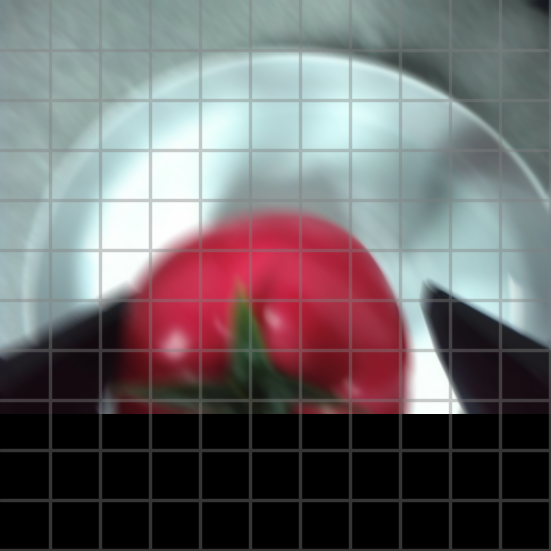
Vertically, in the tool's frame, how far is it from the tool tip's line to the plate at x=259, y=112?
Up: 0.054 metres.
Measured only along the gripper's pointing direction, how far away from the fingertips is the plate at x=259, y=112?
0.030 metres.
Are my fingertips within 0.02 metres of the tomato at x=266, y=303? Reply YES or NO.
NO.
